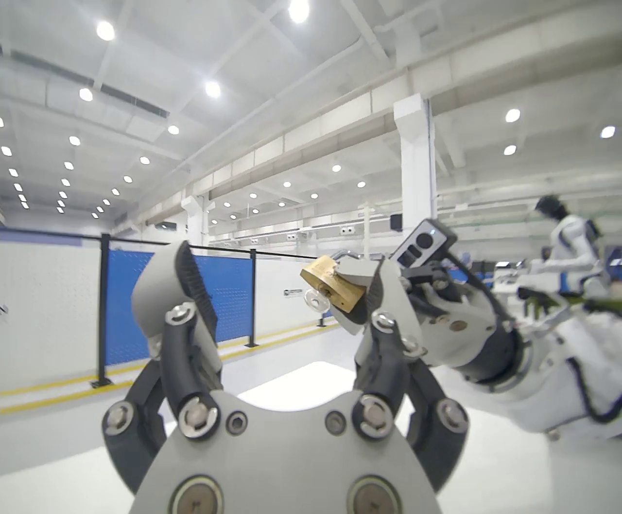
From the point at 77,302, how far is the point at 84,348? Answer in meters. The distance is about 0.373 m.
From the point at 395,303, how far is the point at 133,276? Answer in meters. The distance is about 2.232 m.
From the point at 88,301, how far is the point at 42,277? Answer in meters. The distance is about 0.344 m.
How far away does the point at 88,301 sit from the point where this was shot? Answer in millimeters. Somewhere near 1712 mm.
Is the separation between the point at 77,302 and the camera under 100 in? yes
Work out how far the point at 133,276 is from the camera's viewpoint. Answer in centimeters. Estimated at 186.5 cm.
